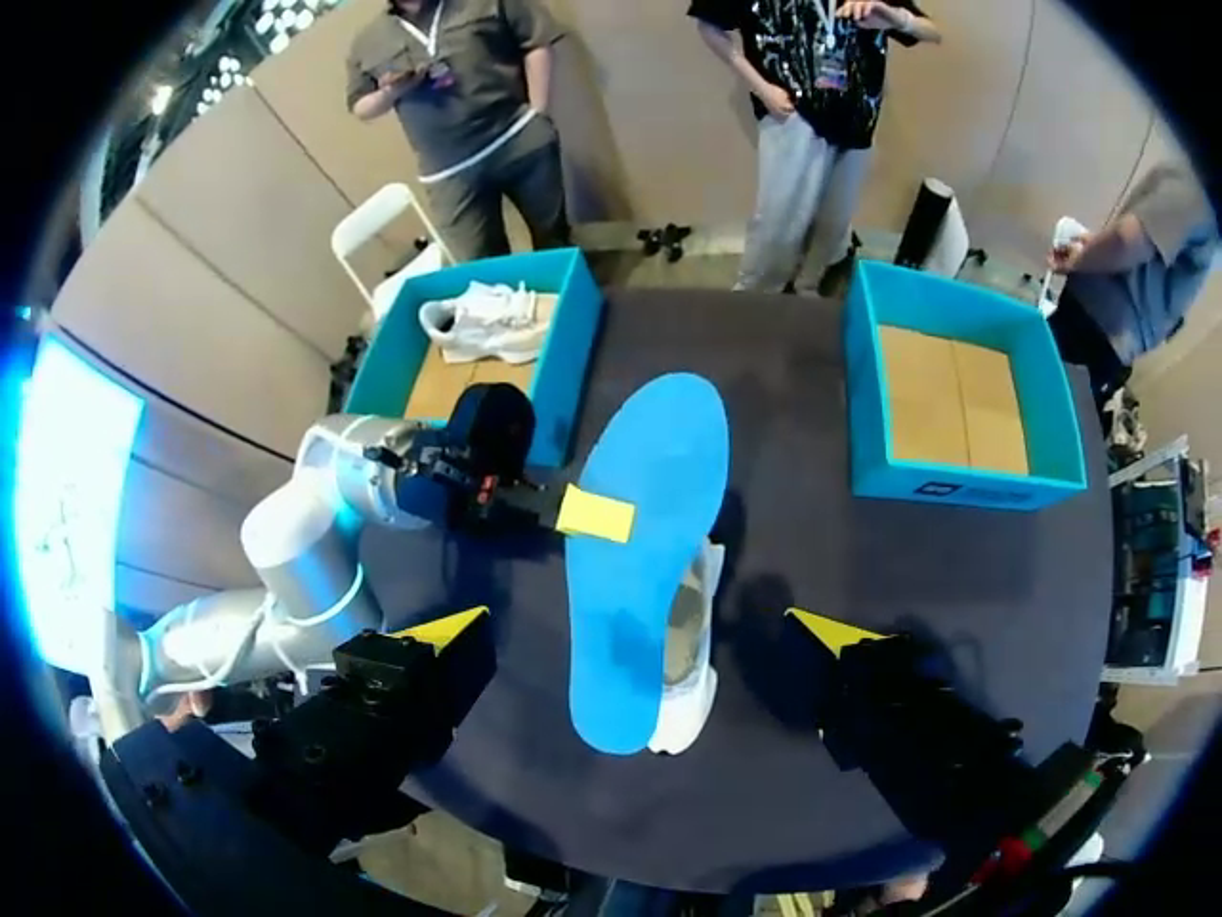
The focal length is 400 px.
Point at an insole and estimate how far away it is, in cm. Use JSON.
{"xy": [659, 457], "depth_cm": 23.9}
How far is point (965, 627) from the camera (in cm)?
40.1
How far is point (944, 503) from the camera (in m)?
0.451
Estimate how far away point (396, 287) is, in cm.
140.4
